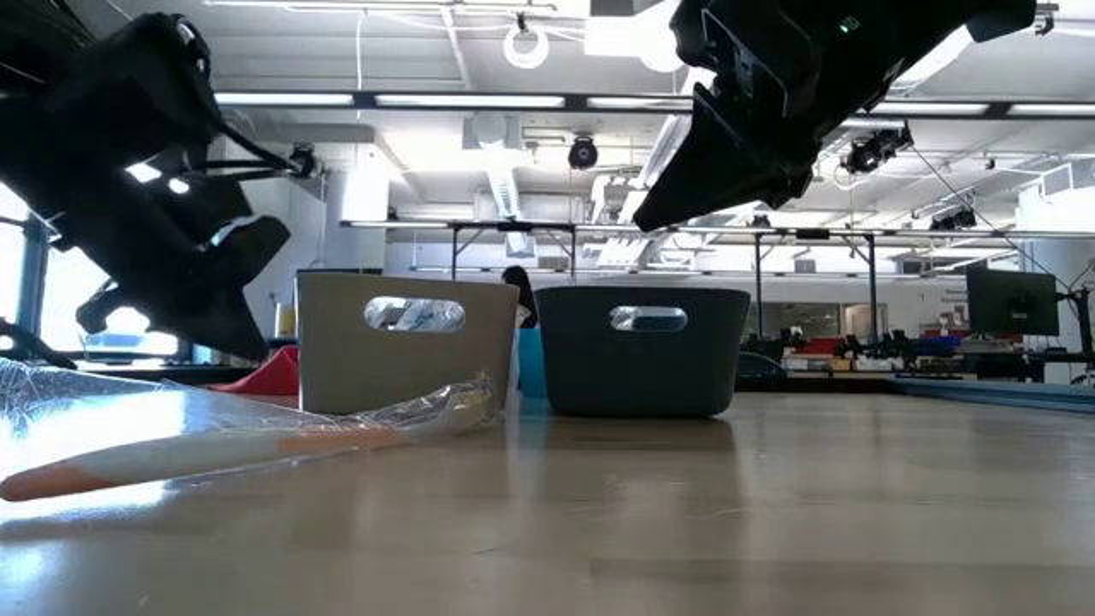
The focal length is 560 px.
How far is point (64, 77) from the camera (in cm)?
29.7
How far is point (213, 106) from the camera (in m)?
0.334
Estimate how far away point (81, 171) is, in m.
0.326
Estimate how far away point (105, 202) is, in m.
0.336
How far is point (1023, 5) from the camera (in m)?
0.270
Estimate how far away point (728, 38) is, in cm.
22.5
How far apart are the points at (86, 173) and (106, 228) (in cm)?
3.3
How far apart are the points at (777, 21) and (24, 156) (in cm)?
39.3
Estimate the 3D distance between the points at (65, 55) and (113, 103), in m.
0.062
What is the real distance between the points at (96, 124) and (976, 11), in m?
0.457
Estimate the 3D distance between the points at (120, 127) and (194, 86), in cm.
4.6
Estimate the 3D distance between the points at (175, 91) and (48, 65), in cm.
8.0
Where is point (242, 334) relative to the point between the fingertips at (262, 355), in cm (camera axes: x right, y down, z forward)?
-0.2, -1.7, -2.6
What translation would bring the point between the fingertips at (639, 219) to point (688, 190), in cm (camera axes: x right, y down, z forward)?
2.4, -1.2, -2.2
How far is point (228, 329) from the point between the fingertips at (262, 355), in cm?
4.5
